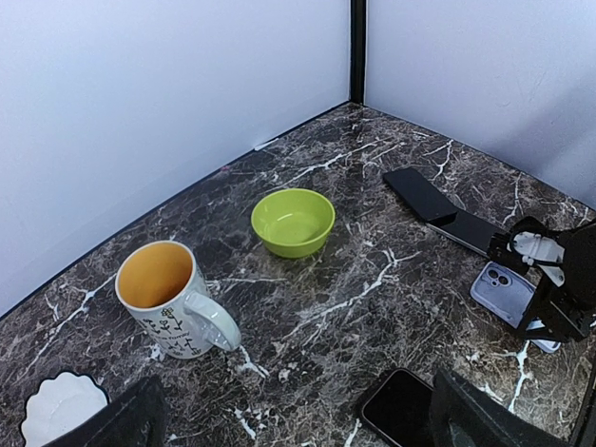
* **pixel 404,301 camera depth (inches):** 15.4
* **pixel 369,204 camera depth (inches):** 20.8
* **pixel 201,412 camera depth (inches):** 11.9
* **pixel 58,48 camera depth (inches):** 12.8
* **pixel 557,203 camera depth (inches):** 19.8
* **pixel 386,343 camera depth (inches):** 13.9
